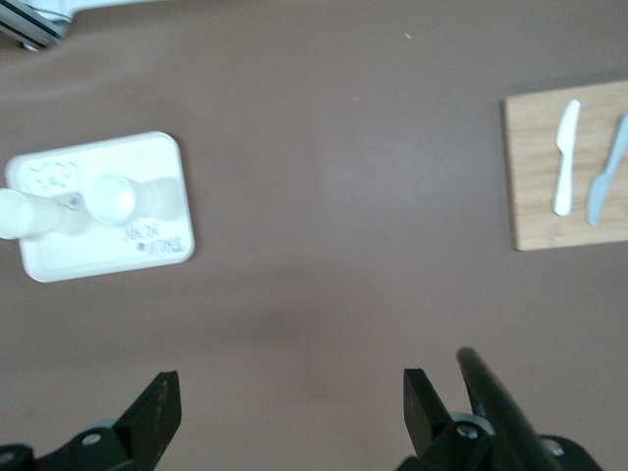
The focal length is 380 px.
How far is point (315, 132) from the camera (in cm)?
61.7
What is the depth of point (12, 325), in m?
0.682
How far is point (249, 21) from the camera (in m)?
0.614
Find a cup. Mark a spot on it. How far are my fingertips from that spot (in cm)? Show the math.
Where the fingertips would meet: pixel (291, 375), depth ~ 16.4 cm
Cup: pixel (29, 215), depth ~ 58.4 cm
Forward = object depth - fingertip depth = 58.4 - 16.4 = 42.0 cm
Right of the fingertips ~ -43.4 cm
Down from the fingertips ~ -9.4 cm
Distance = sqrt(forward**2 + right**2 + down**2) = sqrt(42.0**2 + (-43.4)**2 + (-9.4)**2) = 61.1 cm
